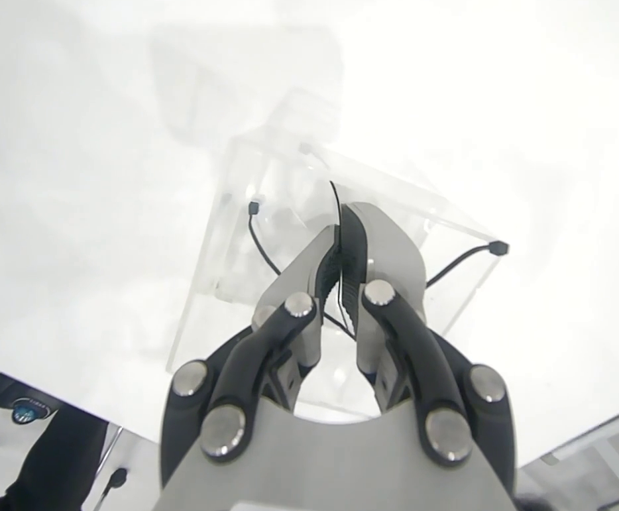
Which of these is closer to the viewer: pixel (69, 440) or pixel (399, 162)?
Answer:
pixel (399, 162)
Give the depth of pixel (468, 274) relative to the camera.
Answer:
14.9cm
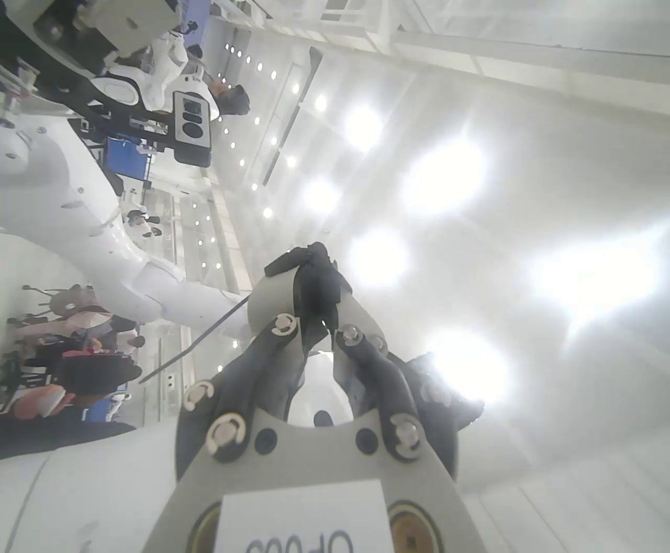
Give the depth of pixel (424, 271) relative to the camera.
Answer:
418.9cm
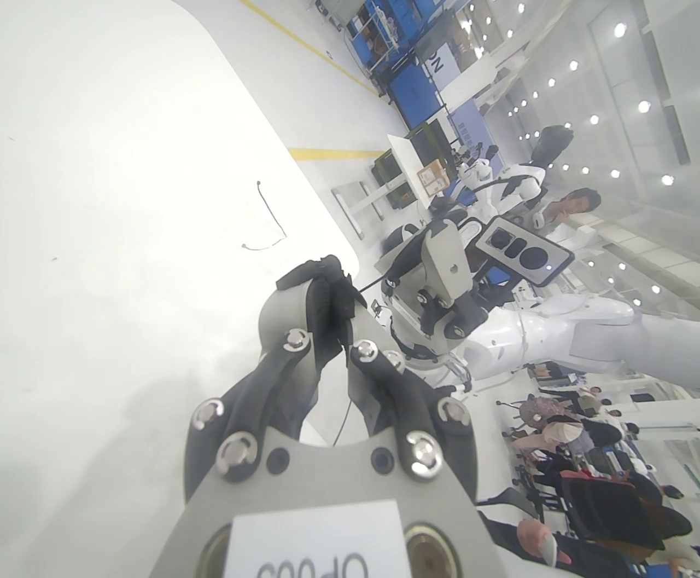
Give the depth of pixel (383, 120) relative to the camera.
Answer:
430.7cm
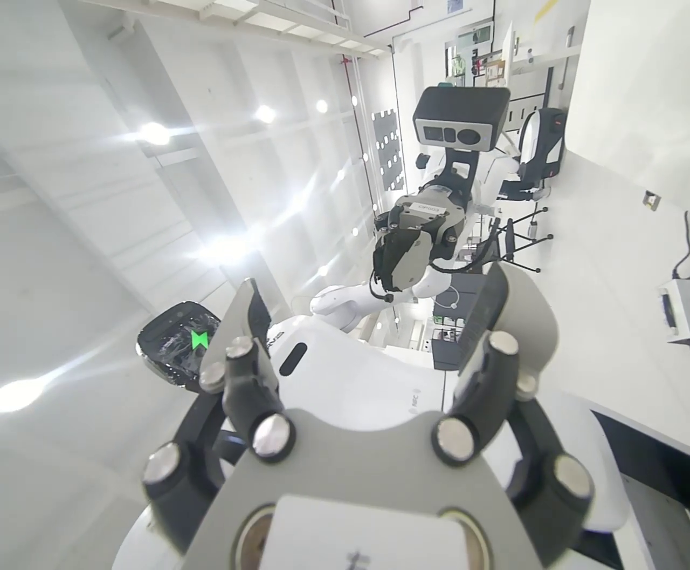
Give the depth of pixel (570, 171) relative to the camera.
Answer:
233.9cm
